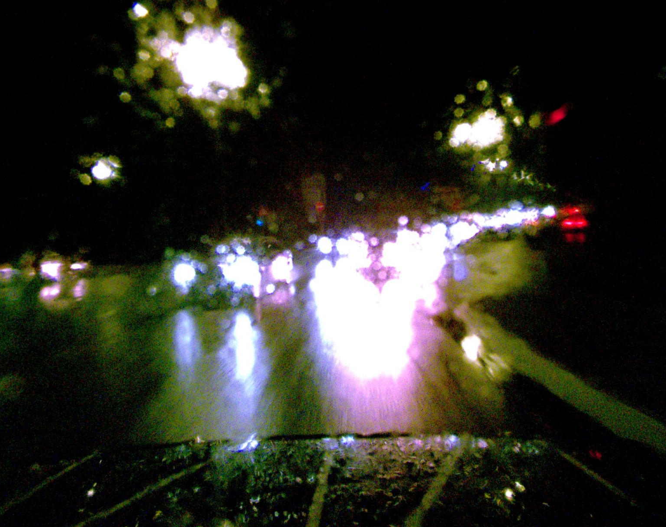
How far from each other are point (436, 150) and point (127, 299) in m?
21.9

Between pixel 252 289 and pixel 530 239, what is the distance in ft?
20.3

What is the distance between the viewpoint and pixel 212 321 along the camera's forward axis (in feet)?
29.5

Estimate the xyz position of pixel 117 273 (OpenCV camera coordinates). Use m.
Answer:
(-11.28, 0.45, 20.98)

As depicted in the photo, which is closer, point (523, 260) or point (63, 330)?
point (63, 330)

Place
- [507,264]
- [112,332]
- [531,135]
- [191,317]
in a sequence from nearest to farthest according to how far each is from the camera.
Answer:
[531,135] → [112,332] → [191,317] → [507,264]

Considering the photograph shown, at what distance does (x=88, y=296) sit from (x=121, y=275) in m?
8.18

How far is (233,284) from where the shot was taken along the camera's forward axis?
30.3 feet

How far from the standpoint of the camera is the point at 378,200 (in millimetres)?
69352

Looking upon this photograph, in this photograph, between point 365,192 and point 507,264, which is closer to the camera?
point 507,264

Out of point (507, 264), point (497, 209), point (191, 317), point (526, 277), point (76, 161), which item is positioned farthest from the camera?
point (76, 161)

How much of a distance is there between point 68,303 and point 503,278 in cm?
1263

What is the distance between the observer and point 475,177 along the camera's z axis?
26327 millimetres

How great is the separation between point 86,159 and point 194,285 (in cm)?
5871

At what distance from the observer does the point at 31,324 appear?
27.7 ft

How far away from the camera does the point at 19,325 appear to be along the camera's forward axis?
329 inches

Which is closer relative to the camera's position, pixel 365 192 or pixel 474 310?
pixel 474 310

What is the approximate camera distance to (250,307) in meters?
9.23

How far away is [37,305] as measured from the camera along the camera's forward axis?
1099 centimetres

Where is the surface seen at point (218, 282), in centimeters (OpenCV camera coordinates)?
(-262, 41, 916)

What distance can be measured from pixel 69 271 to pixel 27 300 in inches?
281

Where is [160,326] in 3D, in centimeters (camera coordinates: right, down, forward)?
(-325, 116, 760)

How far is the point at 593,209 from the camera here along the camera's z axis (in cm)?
6172
